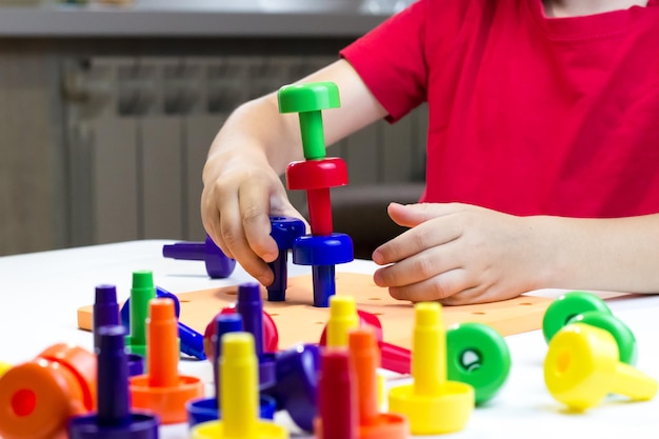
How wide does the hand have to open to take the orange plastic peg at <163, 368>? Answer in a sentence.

From the image, the width of the orange plastic peg at <163, 368> is estimated at 1.3 inches.

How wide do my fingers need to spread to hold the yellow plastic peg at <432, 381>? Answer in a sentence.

Measured across, the yellow plastic peg at <432, 381> comes to 1.5 inches.

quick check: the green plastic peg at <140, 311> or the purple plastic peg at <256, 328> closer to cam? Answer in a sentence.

Between the green plastic peg at <140, 311> and the purple plastic peg at <256, 328>, the one closer to the camera is the purple plastic peg.

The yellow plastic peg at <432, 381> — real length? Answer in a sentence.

The overall length of the yellow plastic peg at <432, 381> works out to 2.4 inches.

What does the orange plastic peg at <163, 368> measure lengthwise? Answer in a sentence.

The real-world length of the orange plastic peg at <163, 368> comes to approximately 2.3 inches.

